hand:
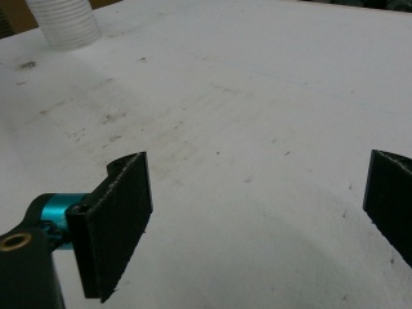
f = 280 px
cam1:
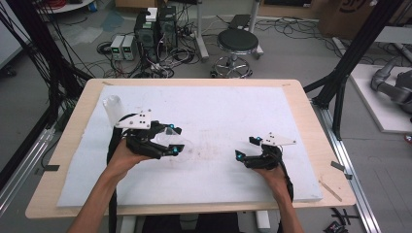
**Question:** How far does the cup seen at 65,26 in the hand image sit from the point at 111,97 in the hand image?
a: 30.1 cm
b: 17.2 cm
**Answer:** b

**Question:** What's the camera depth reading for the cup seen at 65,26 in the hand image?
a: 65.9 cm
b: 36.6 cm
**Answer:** b

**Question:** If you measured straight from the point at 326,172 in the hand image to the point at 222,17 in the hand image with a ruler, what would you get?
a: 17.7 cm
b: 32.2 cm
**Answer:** b

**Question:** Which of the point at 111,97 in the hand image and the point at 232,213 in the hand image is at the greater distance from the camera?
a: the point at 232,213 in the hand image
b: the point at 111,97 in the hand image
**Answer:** b

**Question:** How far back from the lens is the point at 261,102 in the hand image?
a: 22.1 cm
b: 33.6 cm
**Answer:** a

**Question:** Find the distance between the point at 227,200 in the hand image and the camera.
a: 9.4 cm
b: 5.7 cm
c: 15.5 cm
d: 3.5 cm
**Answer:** c

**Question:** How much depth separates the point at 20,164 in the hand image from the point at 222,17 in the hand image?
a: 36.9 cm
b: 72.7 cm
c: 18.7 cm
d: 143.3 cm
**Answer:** c

